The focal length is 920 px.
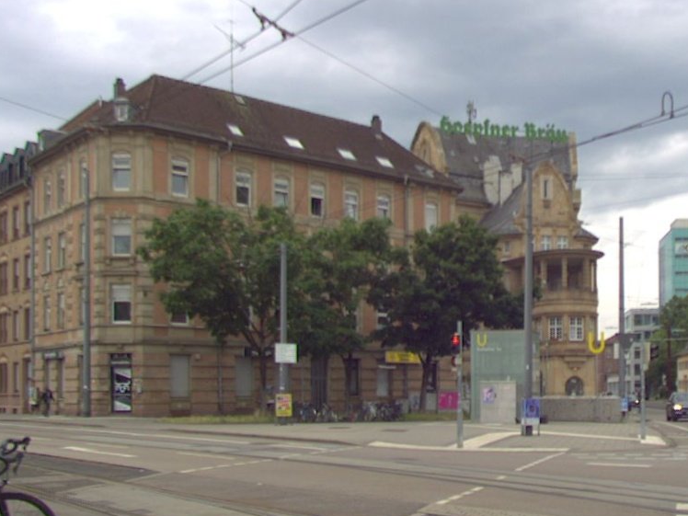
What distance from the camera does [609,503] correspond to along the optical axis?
11447mm

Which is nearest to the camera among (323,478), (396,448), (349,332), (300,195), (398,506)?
(398,506)

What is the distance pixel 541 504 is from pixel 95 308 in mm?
43213

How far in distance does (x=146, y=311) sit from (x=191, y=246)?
10.0 m

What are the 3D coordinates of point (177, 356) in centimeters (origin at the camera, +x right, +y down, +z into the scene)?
(-912, 539, 5233)

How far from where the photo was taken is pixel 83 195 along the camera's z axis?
180ft

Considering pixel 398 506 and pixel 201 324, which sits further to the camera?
pixel 201 324

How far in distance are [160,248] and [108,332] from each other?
884cm

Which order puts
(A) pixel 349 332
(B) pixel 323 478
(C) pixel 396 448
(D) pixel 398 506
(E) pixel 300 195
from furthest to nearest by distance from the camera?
(E) pixel 300 195
(A) pixel 349 332
(C) pixel 396 448
(B) pixel 323 478
(D) pixel 398 506

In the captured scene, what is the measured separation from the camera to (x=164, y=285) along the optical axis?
52215mm

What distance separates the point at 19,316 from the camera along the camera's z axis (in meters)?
61.9

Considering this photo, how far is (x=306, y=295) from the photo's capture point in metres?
54.0

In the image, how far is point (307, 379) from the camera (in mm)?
56792

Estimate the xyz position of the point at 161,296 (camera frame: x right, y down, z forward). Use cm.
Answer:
(-849, 185, 4504)

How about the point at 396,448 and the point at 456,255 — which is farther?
the point at 456,255

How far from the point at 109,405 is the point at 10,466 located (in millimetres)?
45583

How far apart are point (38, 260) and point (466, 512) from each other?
53343 mm

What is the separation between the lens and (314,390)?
188ft

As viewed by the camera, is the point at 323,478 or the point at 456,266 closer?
the point at 323,478

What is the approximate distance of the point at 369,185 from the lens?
202ft

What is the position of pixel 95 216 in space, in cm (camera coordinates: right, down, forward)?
(-1321, -200, 5244)

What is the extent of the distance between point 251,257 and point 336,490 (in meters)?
33.2

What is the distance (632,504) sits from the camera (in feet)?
37.4
